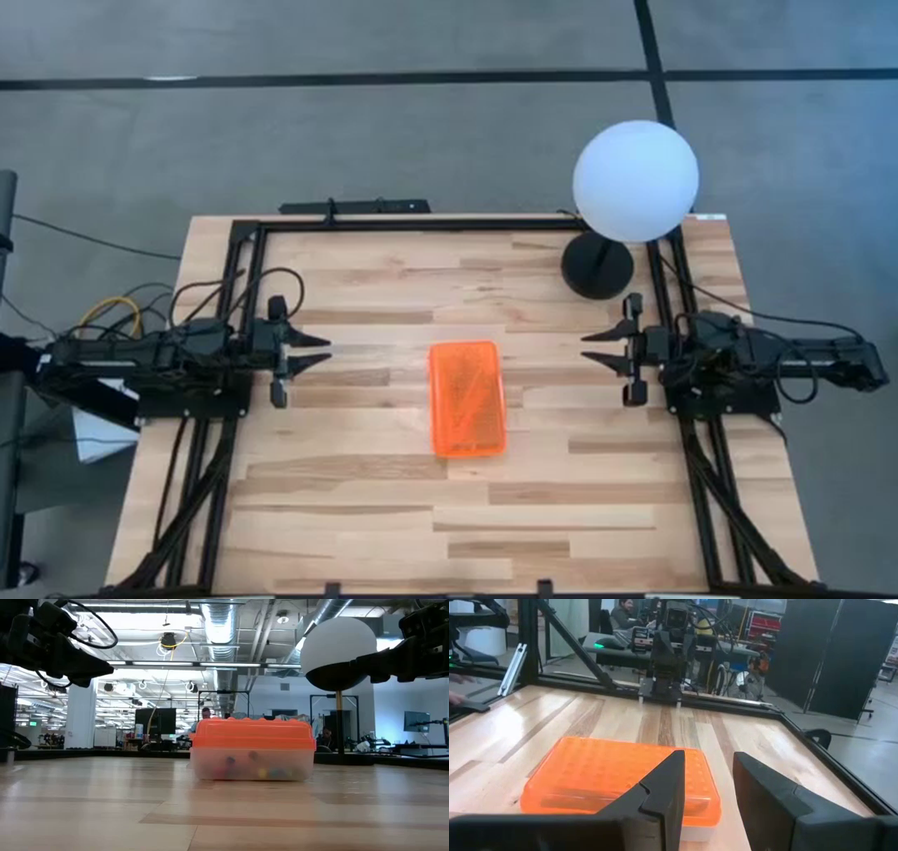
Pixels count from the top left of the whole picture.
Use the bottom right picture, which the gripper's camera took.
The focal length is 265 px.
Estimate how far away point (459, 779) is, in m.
0.335
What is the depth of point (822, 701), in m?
3.960
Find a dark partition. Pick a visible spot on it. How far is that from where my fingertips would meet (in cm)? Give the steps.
Where the fingertips would meet: pixel (710, 760), depth ≈ 10.9 cm
Dark partition: pixel (839, 648), depth ≈ 367.3 cm
Ahead = object depth - fingertip depth = 367.3 - 10.9 = 356.4 cm
Right of the fingertips ≈ 215.5 cm
Down from the fingertips ≈ -96.4 cm
Straight-line distance = sqrt(ahead^2 + right^2 + down^2) = sqrt(356.4^2 + 215.5^2 + (-96.4)^2) = 427.5 cm
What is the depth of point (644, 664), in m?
1.088
